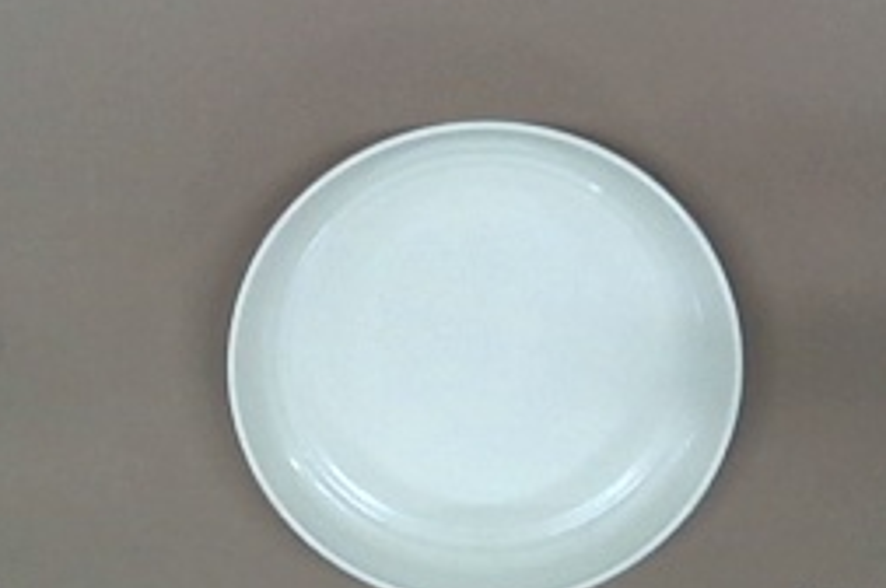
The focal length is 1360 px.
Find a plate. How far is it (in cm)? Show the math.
Position in the image: (481, 327)
Edge pixels: (229, 365), (740, 365)
Size in the image = 740 - 229 = 511 px
Physical size ≈ 19.8 cm
Distance from the camera = focal length * physical size / size in the image = 1360 * 19.8 / 511 = 52.7 cm
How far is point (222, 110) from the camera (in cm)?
52.9
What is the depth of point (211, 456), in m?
0.56
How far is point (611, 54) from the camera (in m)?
0.53
